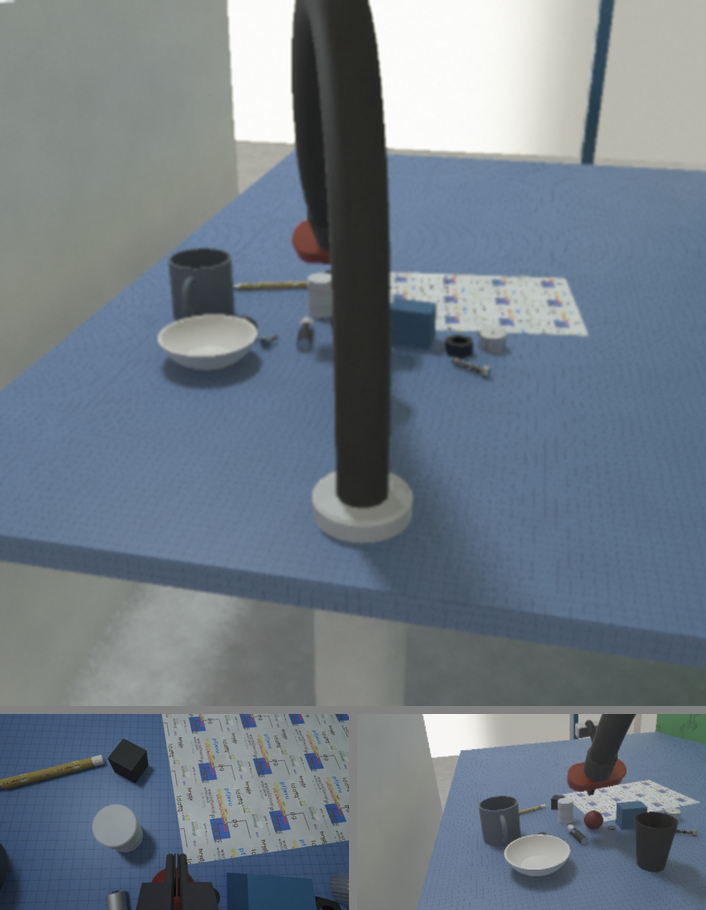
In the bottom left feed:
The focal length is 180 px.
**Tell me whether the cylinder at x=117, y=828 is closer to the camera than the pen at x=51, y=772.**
yes

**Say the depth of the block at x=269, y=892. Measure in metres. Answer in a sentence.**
In camera coordinates, the block at x=269, y=892 has a depth of 0.146m.

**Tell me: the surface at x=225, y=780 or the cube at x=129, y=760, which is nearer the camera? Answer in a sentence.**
Weighing the surface at x=225, y=780 against the cube at x=129, y=760 for camera distance, the nearer is the cube at x=129, y=760.

